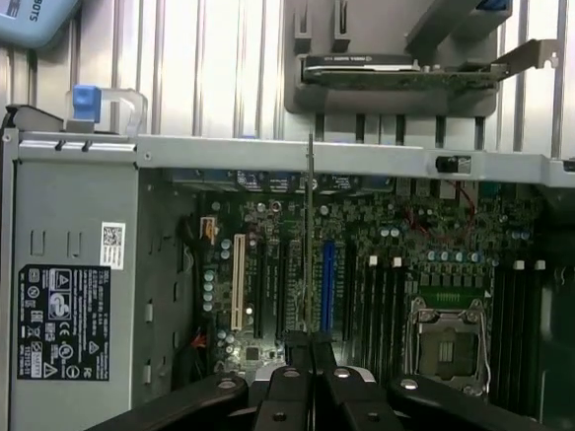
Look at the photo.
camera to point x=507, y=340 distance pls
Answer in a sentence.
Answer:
The depth of point x=507, y=340 is 0.363 meters.
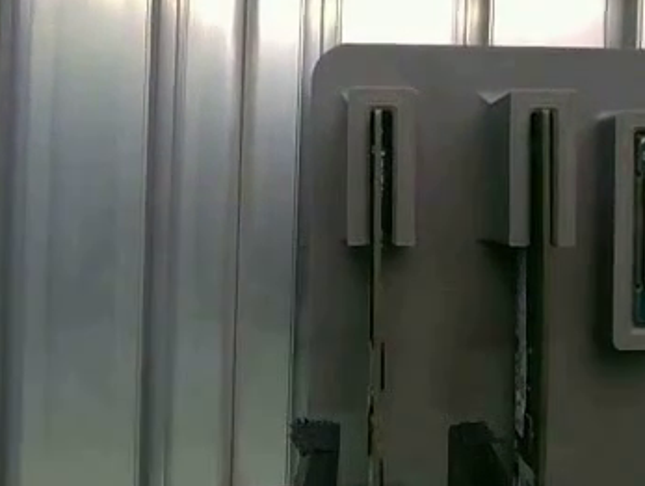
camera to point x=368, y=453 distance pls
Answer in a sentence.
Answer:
The depth of point x=368, y=453 is 0.178 meters.
